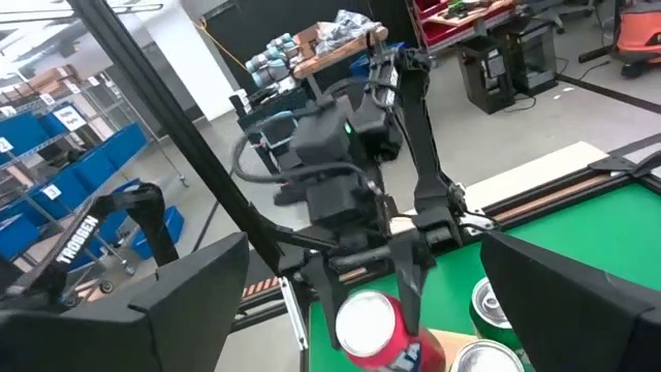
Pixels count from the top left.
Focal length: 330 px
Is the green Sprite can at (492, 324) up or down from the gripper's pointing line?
Down
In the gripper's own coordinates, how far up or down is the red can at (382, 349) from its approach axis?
Down by 15.4 cm
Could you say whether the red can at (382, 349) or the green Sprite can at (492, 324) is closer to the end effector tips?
The red can
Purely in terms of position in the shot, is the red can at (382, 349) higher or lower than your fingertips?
Lower
